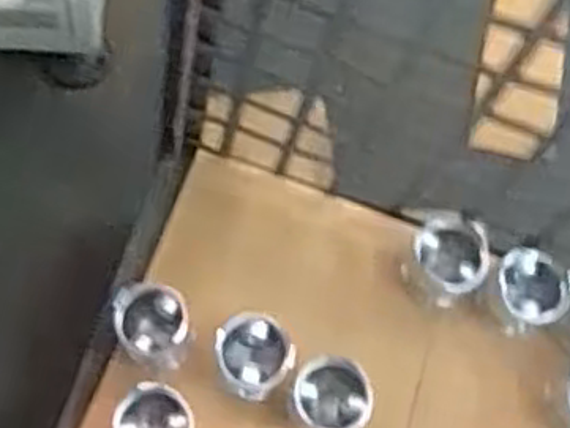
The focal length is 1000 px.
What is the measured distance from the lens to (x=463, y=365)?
1.127 meters

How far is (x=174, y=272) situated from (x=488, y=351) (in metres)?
0.355

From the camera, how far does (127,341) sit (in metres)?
1.024

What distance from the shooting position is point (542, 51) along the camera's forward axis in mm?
786

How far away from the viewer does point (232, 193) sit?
3.761ft

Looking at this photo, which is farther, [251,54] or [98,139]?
[98,139]

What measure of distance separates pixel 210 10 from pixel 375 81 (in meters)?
0.160

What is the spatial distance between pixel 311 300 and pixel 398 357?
0.112 m

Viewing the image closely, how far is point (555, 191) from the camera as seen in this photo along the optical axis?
3.238ft

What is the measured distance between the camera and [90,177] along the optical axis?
1396mm

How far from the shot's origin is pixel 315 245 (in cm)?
113.4

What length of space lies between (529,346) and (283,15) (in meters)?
0.497

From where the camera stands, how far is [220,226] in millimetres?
1126

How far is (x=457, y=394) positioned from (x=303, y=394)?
187 millimetres

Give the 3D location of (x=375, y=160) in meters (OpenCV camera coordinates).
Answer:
(0.090, -0.056, 1.035)

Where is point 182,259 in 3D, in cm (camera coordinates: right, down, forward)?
(-11.6, 5.1, 111.6)

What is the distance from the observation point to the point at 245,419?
3.522ft

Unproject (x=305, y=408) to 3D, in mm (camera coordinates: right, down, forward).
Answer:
(18, 195, 1030)

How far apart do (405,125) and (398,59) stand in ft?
0.344
